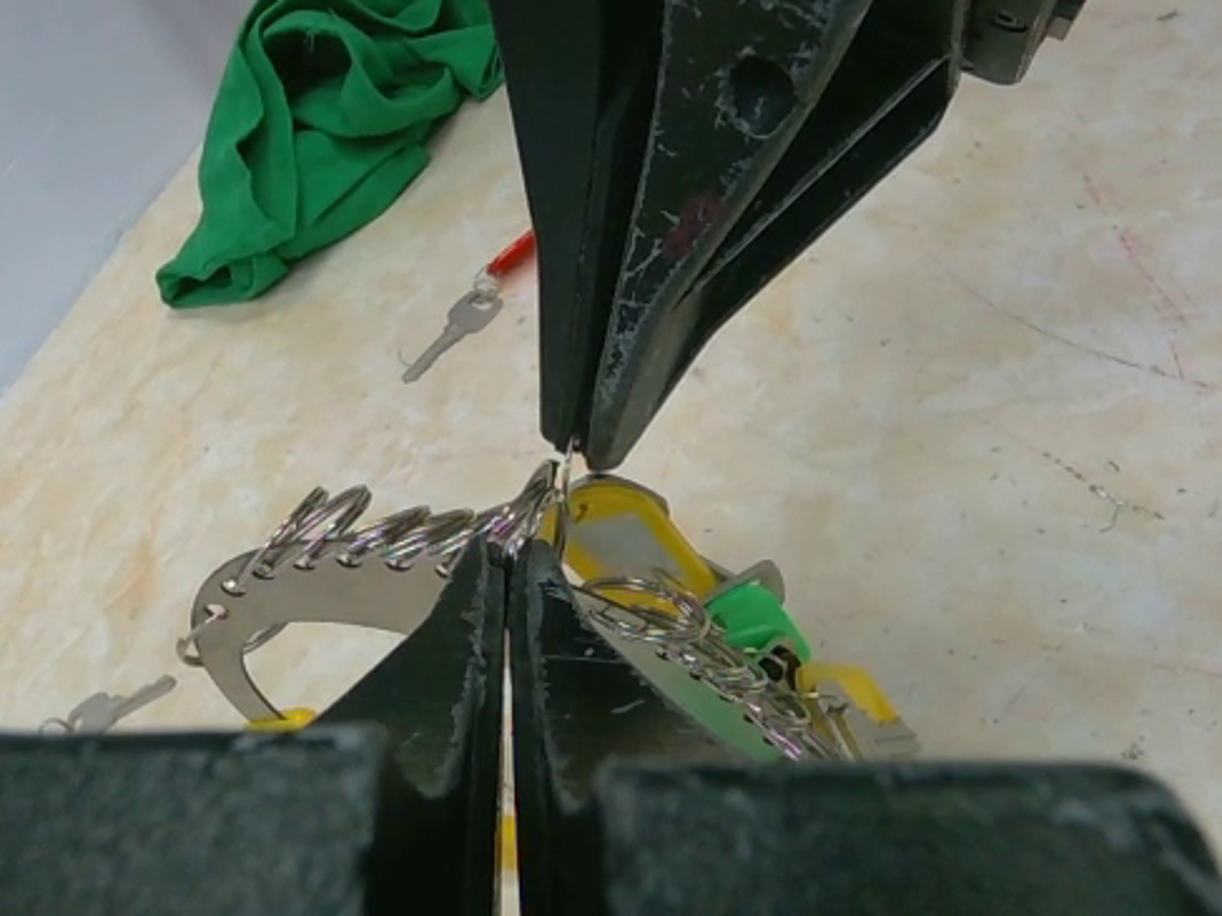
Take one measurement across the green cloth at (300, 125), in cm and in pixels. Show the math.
Real size ≈ 10.7 cm
Edges: (228, 62), (390, 205)
Size in pixels = √((390 - 228)² + (205 - 62)²) = 216 px
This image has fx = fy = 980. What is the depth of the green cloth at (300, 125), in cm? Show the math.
Depth = focal length × real size / size in pixels = 980 × 10.7 / 216 = 48.5 cm
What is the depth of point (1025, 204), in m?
0.31
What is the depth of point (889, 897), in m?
0.03
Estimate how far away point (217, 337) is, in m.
0.52
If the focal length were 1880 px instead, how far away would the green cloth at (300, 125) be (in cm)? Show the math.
Depth = focal length × real size / size in pixels = 1880 × 10.7 / 216 = 93.1 cm
